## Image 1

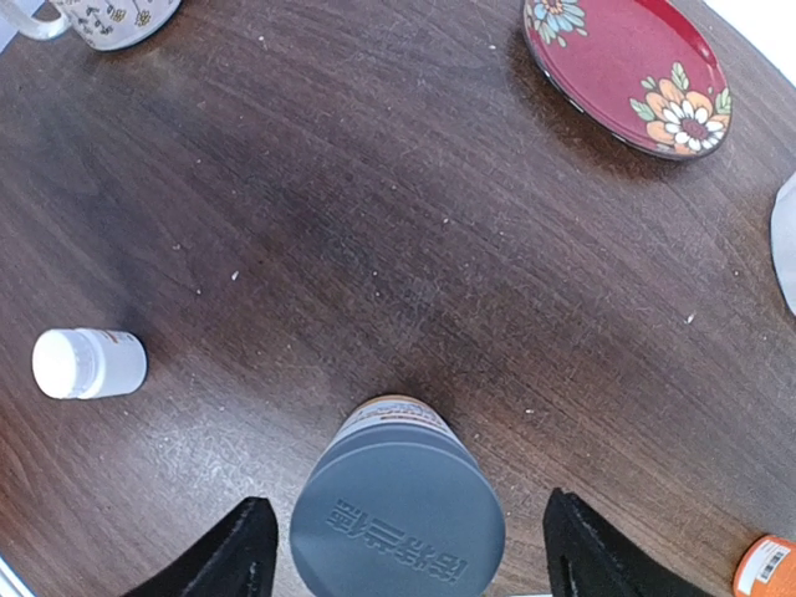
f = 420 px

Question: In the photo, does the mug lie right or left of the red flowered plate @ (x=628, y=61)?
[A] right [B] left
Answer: B

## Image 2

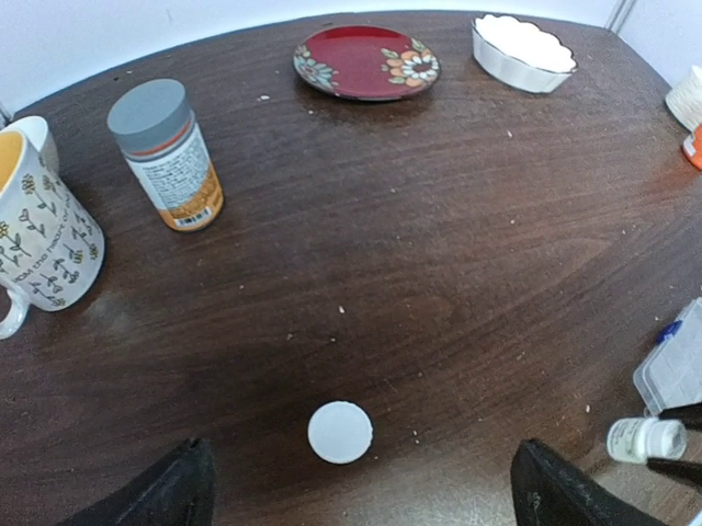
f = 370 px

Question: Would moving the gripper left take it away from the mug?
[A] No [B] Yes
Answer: A

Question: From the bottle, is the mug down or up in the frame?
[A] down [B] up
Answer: A

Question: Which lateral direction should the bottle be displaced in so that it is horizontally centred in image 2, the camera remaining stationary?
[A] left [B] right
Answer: B

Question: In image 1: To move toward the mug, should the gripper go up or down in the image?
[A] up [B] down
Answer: A

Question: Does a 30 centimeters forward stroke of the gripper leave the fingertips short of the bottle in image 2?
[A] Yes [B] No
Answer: B

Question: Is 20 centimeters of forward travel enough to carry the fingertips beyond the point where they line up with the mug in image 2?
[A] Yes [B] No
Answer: A

